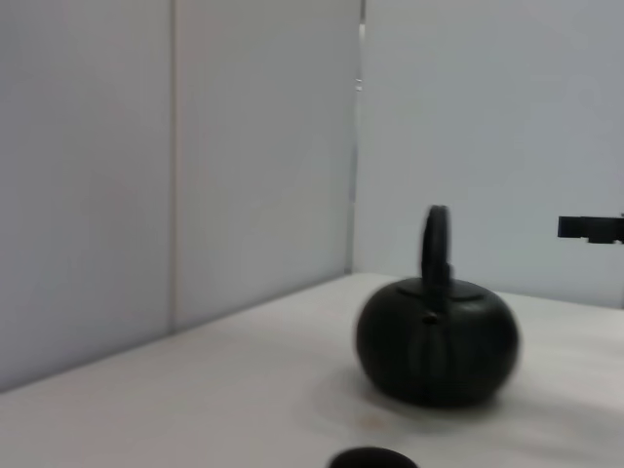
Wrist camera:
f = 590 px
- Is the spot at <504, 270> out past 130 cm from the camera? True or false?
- False.
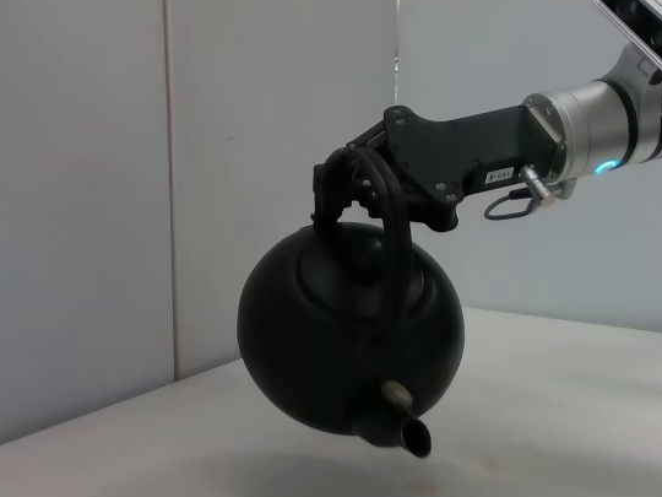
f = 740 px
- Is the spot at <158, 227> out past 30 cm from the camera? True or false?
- True.
